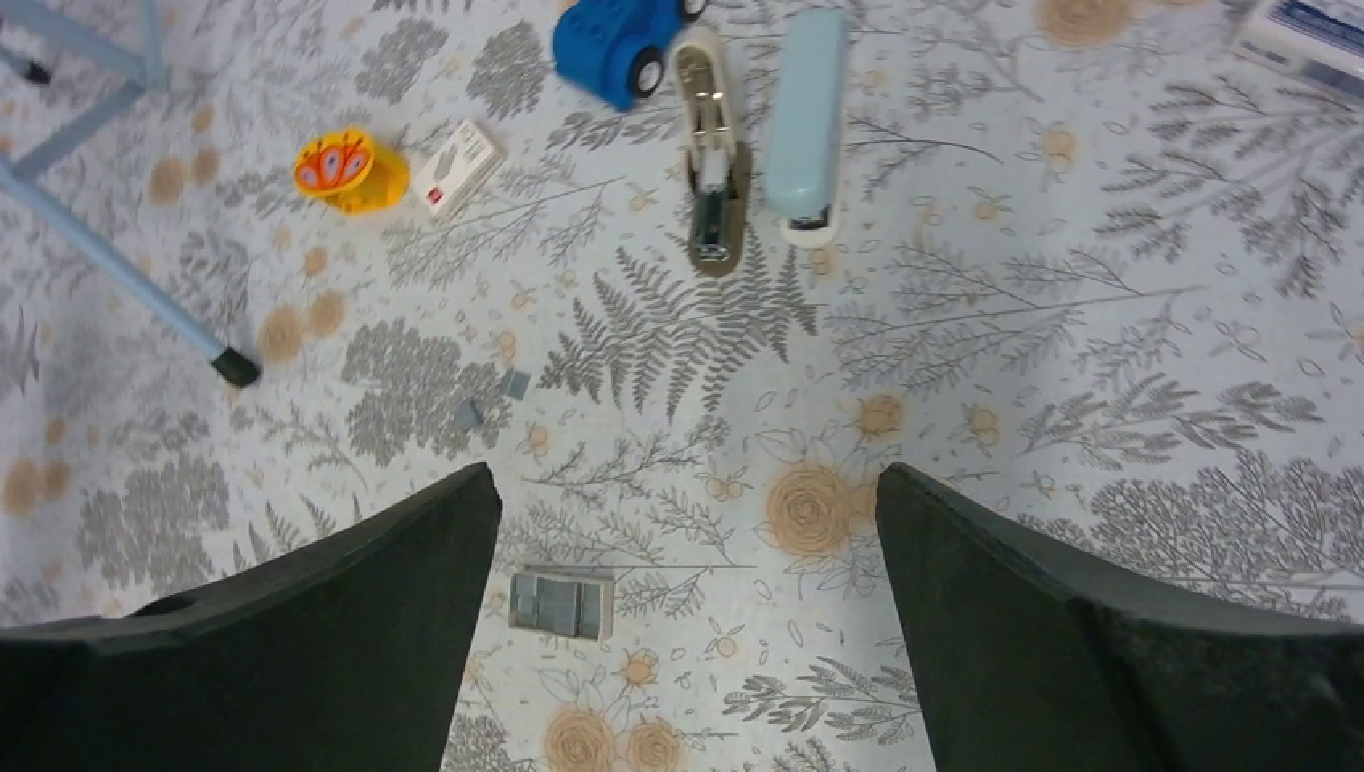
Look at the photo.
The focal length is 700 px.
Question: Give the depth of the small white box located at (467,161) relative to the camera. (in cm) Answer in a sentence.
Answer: Looking through the camera, the small white box located at (467,161) is about 40.6 cm away.

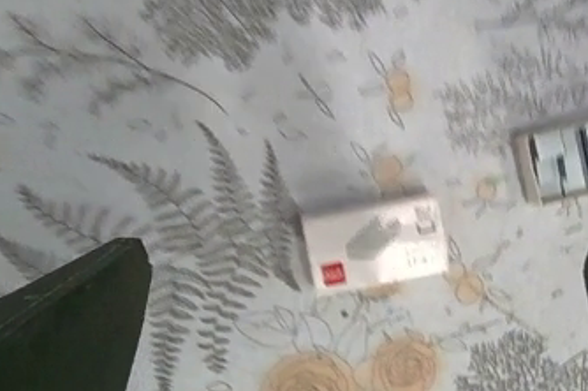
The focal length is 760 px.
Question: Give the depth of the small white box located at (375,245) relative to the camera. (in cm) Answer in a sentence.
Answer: Looking through the camera, the small white box located at (375,245) is about 29.6 cm away.

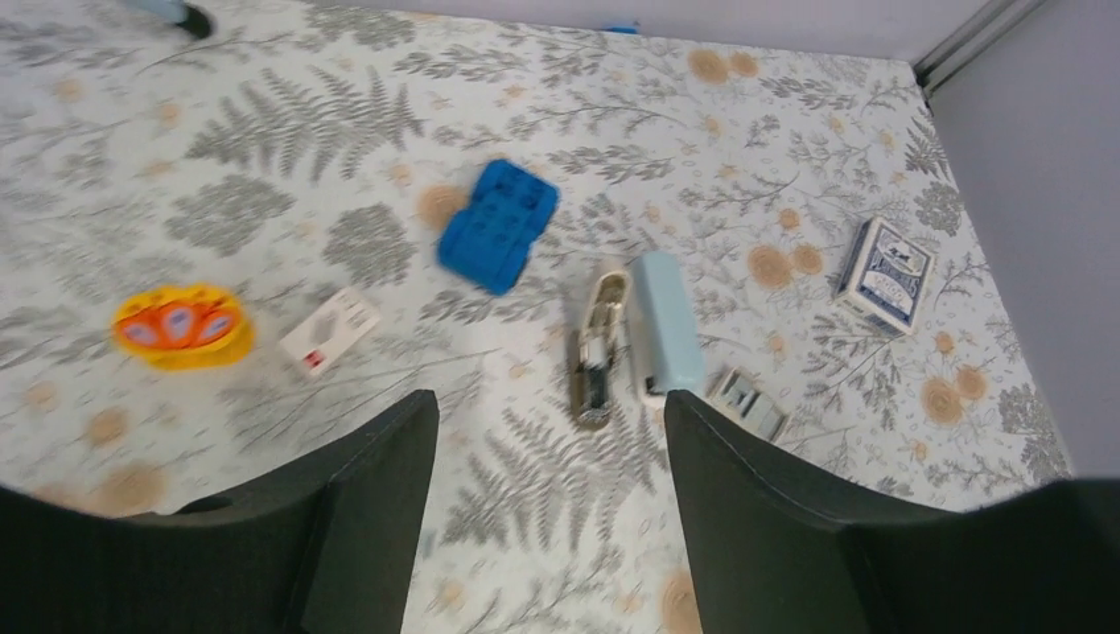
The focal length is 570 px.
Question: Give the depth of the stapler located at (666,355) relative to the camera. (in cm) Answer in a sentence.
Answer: Looking through the camera, the stapler located at (666,355) is about 35.7 cm away.

